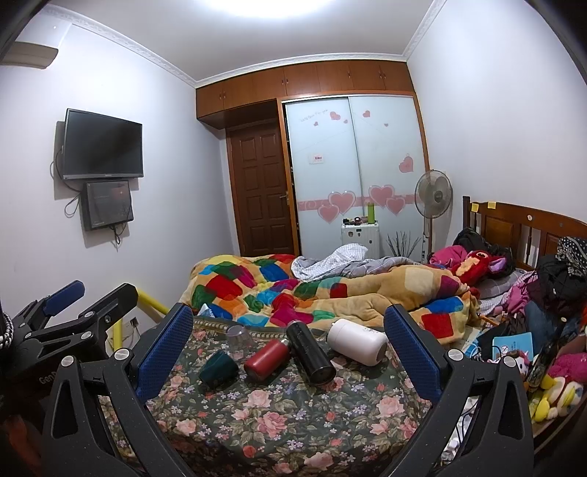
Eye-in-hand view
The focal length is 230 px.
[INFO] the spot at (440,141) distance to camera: 162.3 cm
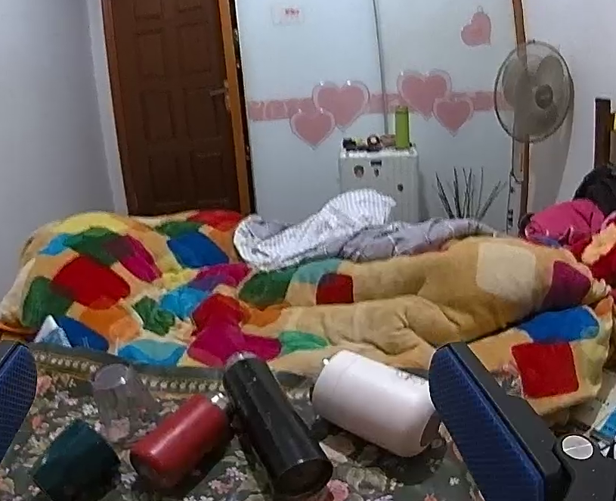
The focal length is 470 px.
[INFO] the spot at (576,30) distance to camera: 158.7 cm
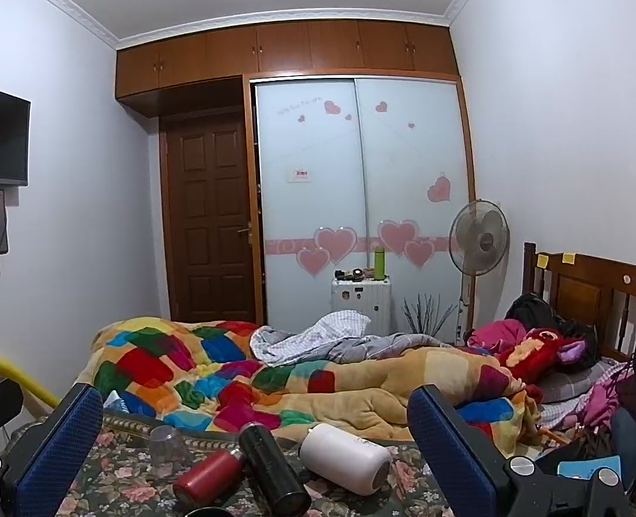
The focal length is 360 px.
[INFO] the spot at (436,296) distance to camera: 242.6 cm
